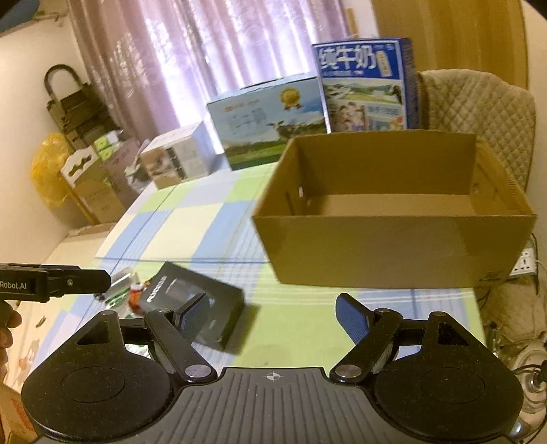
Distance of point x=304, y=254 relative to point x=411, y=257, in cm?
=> Roughly 12.7 cm in a straight line.
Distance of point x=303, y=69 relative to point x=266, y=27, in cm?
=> Roughly 34.1 cm in a straight line.
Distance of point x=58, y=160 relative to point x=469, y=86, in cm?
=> Roughly 197.8 cm in a straight line.
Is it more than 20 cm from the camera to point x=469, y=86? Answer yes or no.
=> Yes.
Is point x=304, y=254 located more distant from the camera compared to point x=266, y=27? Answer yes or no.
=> No.
